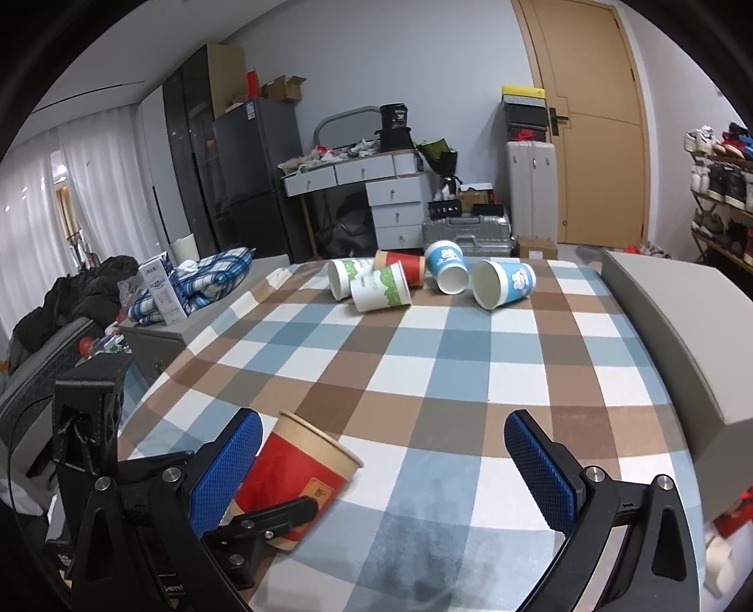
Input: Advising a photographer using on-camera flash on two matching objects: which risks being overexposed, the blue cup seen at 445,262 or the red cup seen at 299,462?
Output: the red cup
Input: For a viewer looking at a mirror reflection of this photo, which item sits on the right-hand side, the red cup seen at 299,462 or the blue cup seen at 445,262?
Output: the red cup
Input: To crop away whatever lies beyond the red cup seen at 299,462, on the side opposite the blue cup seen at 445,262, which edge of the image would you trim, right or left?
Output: left
